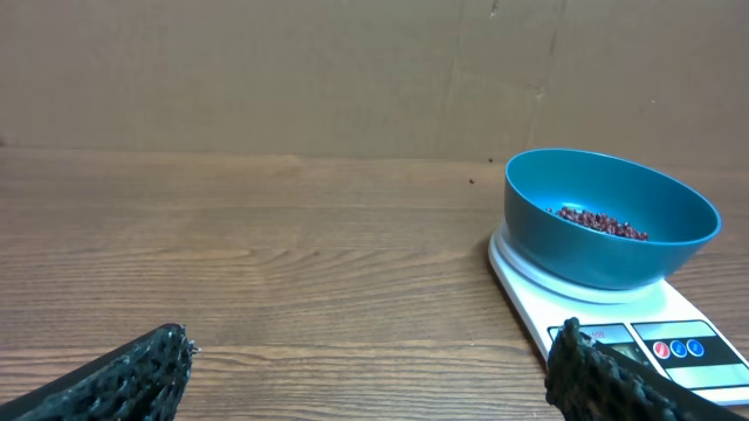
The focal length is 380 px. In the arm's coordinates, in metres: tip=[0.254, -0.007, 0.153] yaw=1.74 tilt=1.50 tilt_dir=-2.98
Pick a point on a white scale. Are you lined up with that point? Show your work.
White scale: at (644, 321)
Where the gripper would land if it went straight down: below the image
Gap right in the image: about 0.230 m
Gap up in the image: about 0.154 m
Image right, in the arm's axes = (cos(yaw), sin(yaw)) = (cos(1.74), sin(1.74)) = (-0.168, 0.986)
Image up, in the arm's axes = (-sin(yaw), cos(yaw)) = (-0.986, -0.168)
Move = gap right * image right + gap up * image up = 0.230 * (-0.168, 0.986) + 0.154 * (-0.986, -0.168) = (-0.190, 0.201) m
Goal = tip + move = (0.254, -0.007) + (-0.190, 0.201) = (0.064, 0.194) m
Distance to move = sqrt((-0.190)^2 + 0.201^2) = 0.277 m
Lined up (within 0.02 m)? 0.277 >= 0.02, so no
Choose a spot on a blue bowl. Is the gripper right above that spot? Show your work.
Blue bowl: at (581, 180)
Where the gripper would land if it went straight down: below the image
Gap right in the image: about 0.226 m
Gap up in the image: about 0.299 m
Image right, in the arm's axes = (cos(yaw), sin(yaw)) = (cos(1.74), sin(1.74)) = (-0.168, 0.986)
Image up, in the arm's axes = (-sin(yaw), cos(yaw)) = (-0.986, -0.168)
Move = gap right * image right + gap up * image up = 0.226 * (-0.168, 0.986) + 0.299 * (-0.986, -0.168) = (-0.333, 0.173) m
Goal = tip + move = (0.254, -0.007) + (-0.333, 0.173) = (-0.079, 0.166) m
Distance to move = sqrt((-0.333)^2 + 0.173^2) = 0.375 m
Lined up (within 0.02 m)? 0.375 >= 0.02, so no
